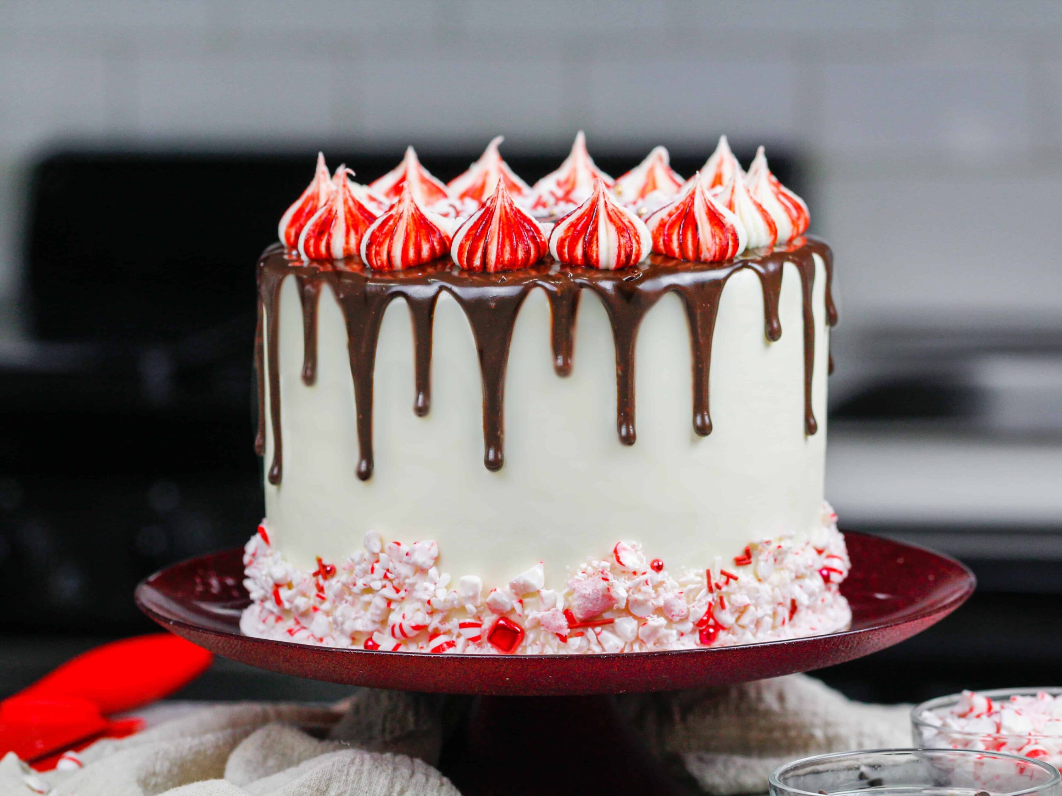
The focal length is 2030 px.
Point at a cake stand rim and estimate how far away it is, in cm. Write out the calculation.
Position in the image: (567, 664)
Endpoints: (153, 620), (969, 594)
Apparent span = √((969 - 153)² + (620 - 594)²) = 816 px
Physical span ≈ 26.2 cm
Depth = focal length · physical span / apparent span = 2030 · 26.2 / 816 = 65.2 cm
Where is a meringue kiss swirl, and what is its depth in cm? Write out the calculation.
Position in the image: (697, 227)
Endpoints: (648, 218), (744, 237)
Apparent span = √((744 - 648)² + (237 - 218)²) = 98 px
Physical span ≈ 3.2 cm
Depth = focal length · physical span / apparent span = 2030 · 3.2 / 98 = 66.3 cm
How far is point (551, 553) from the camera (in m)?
0.66
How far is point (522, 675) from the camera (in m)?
0.63
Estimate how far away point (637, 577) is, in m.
0.65
